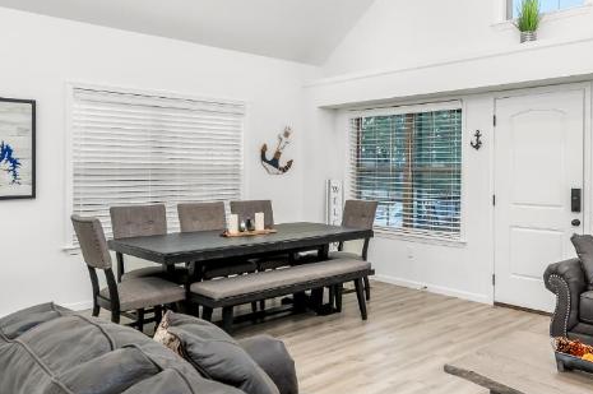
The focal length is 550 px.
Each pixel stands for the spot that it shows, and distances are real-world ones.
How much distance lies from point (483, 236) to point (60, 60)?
4233 millimetres

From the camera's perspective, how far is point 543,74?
421 cm

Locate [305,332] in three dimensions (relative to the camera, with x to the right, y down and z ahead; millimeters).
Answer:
(119, 1075, 4524)

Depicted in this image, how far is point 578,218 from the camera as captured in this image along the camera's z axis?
4.31 metres

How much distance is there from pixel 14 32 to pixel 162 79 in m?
1.29

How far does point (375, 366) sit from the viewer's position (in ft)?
11.9

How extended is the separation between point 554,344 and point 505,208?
8.88ft

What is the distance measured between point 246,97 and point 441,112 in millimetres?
2272

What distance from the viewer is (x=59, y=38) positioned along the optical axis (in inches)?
210

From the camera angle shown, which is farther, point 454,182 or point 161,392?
point 454,182

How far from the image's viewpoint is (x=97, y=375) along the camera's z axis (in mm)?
1229

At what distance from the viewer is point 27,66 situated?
5.22 metres

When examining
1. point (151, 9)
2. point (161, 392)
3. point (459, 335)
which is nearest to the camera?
point (161, 392)

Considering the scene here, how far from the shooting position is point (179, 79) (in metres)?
6.01

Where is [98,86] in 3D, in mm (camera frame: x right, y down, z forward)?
(-1764, -1057, 5531)

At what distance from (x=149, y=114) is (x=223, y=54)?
3.52 ft

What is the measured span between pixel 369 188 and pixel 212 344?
5.12 metres

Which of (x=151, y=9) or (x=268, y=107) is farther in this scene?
(x=268, y=107)

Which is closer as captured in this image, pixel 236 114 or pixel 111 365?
pixel 111 365

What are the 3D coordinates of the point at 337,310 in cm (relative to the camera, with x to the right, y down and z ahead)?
(42, 102, 505)

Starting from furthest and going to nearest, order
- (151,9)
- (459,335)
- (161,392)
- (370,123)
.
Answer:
(370,123)
(151,9)
(459,335)
(161,392)

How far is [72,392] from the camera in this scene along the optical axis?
120cm

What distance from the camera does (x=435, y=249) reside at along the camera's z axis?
568cm
